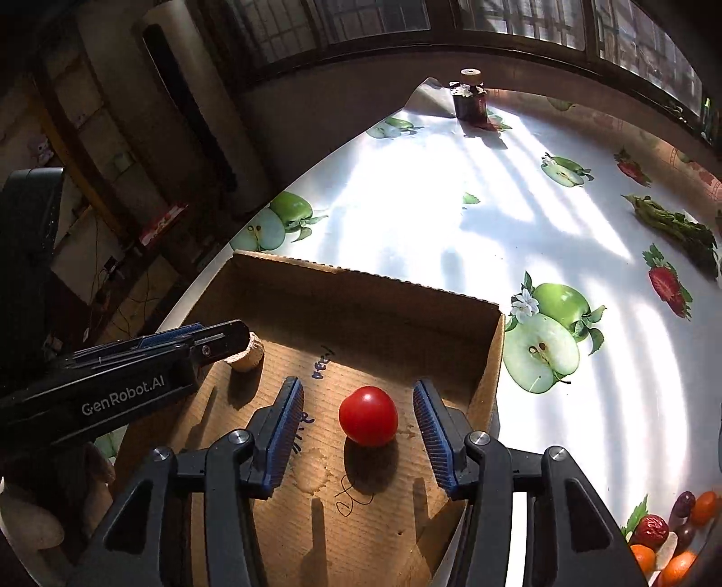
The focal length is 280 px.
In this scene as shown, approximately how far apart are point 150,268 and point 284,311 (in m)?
1.512

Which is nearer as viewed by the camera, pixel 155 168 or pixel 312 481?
pixel 312 481

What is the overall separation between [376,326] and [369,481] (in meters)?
0.099

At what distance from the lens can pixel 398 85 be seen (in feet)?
2.999

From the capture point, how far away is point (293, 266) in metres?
0.186

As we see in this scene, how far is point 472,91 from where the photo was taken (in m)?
0.315

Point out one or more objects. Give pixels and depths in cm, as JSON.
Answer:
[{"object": "tablecloth", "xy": [451, 216], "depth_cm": 23.4}]

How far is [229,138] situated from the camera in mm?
1325

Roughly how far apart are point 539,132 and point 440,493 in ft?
1.670

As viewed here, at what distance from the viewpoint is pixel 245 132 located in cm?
140.9

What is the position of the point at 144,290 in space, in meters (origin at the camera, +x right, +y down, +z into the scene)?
(-1.192, -0.124, 1.219)

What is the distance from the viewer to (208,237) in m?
1.540

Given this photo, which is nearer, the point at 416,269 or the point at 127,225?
the point at 416,269

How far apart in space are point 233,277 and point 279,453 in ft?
0.555

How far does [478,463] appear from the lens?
0.069 meters

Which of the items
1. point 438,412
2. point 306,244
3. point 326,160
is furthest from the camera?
point 326,160

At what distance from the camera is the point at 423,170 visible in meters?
0.289

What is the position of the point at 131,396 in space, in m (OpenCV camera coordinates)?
(-0.071, 0.027, 0.063)
